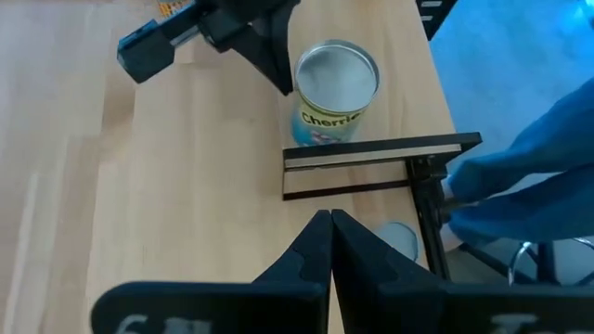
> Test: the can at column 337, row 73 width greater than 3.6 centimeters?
yes
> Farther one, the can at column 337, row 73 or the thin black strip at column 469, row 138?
thin black strip
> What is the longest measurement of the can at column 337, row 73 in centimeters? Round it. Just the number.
9
